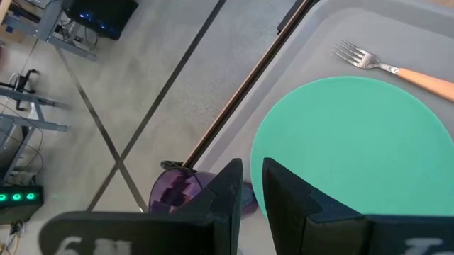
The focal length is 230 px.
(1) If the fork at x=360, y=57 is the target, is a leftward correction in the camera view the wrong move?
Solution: Yes.
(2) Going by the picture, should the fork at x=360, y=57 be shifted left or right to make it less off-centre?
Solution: Left.
